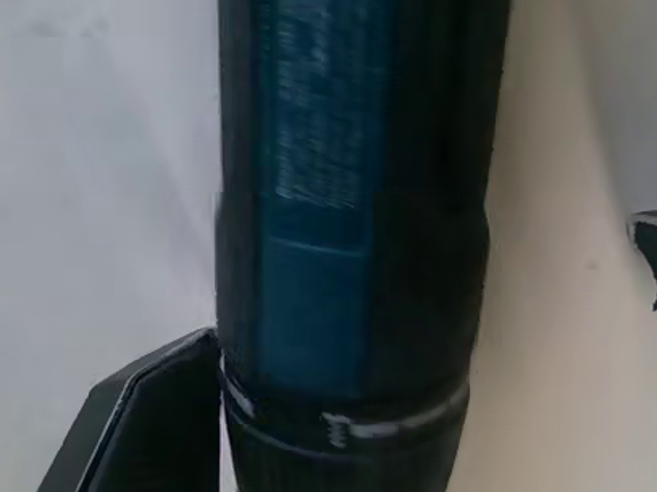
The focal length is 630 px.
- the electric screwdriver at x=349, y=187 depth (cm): 6.8
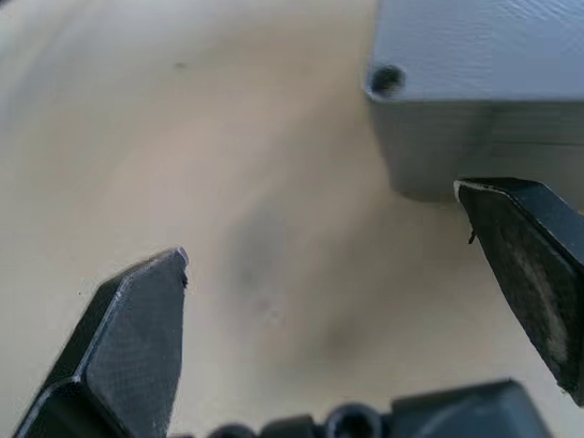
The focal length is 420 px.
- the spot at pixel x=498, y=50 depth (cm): 7.9
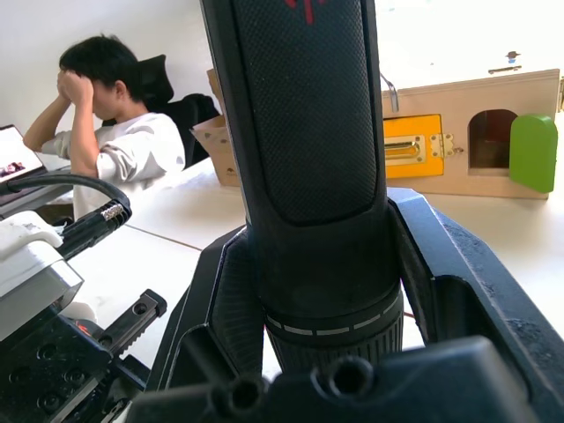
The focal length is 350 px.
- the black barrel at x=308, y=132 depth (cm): 6.3
